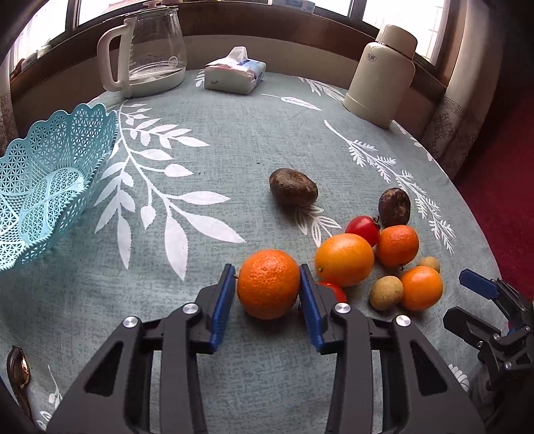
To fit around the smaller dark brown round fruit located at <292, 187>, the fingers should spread 4.0 centimeters.
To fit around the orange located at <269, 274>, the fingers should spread 3.3 centimeters.
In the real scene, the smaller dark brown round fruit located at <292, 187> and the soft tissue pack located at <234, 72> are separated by 28.0 centimeters, point to point.
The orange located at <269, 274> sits 10.1 centimeters from the camera.
